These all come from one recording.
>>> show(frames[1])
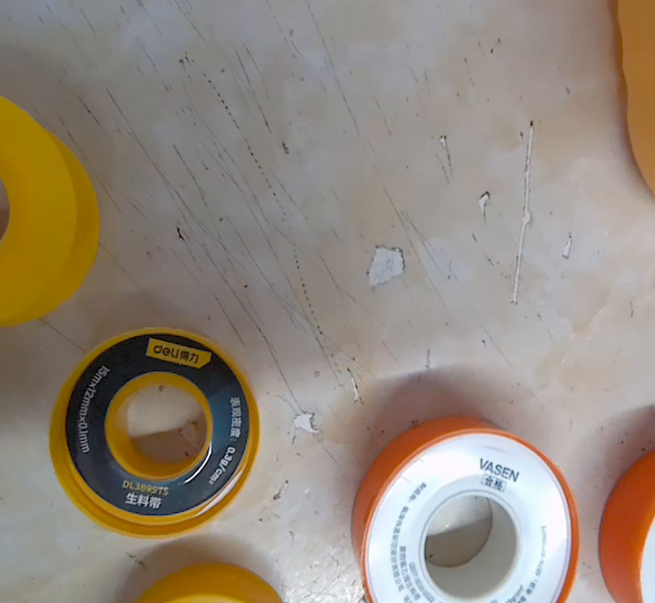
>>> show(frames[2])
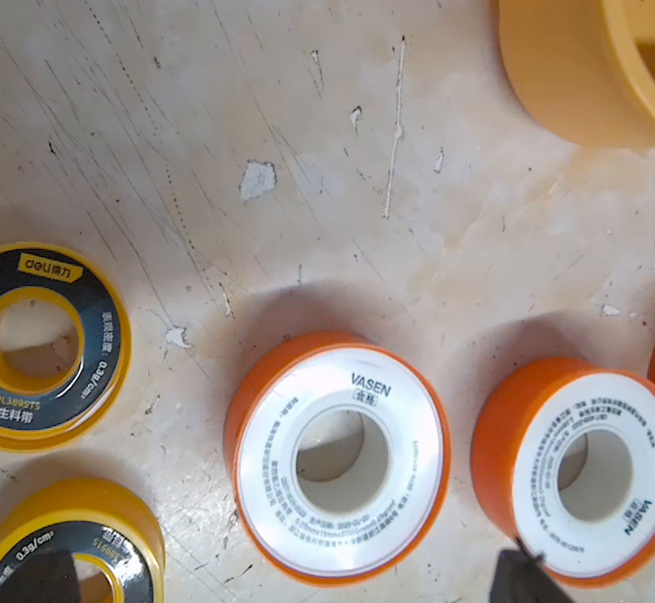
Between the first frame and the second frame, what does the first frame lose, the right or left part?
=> right
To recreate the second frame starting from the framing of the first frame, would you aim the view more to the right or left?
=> right
